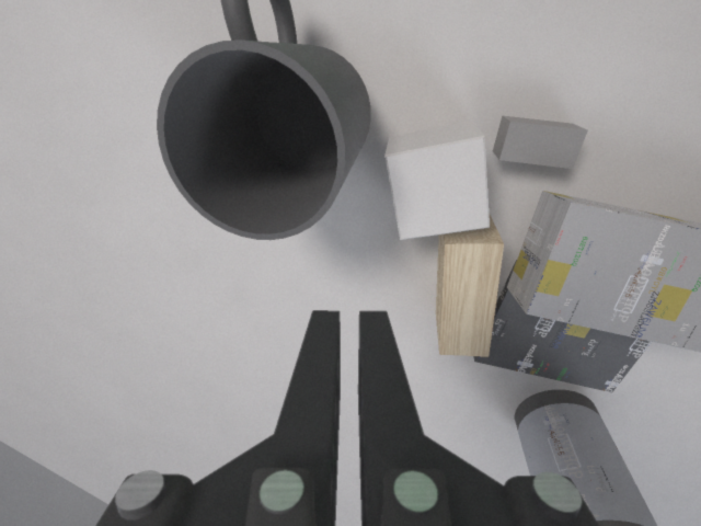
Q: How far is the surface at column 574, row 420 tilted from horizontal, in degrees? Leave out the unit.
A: 90
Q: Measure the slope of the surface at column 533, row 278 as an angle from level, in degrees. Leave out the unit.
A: 89
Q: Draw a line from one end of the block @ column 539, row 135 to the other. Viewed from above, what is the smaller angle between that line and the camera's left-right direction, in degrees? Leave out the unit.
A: 5
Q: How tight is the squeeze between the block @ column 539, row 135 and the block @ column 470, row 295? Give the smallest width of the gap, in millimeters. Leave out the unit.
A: 41
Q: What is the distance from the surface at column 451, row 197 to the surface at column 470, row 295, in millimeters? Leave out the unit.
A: 67
